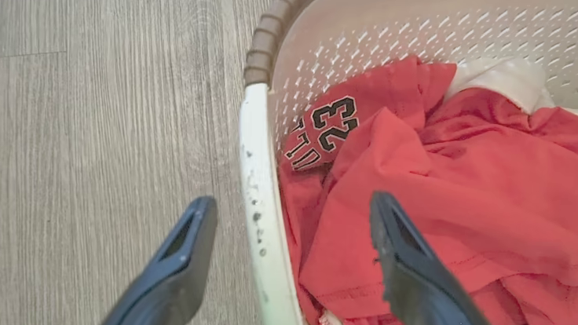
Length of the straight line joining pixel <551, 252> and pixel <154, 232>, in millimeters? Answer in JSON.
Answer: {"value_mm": 269}
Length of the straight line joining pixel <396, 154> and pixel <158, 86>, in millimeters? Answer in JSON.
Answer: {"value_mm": 207}
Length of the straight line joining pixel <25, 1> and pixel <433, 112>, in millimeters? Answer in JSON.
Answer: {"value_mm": 354}
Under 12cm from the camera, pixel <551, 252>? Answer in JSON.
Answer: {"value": false}
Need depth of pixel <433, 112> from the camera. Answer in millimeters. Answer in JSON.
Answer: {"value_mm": 278}
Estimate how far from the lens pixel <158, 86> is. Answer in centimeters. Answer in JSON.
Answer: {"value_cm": 32.1}
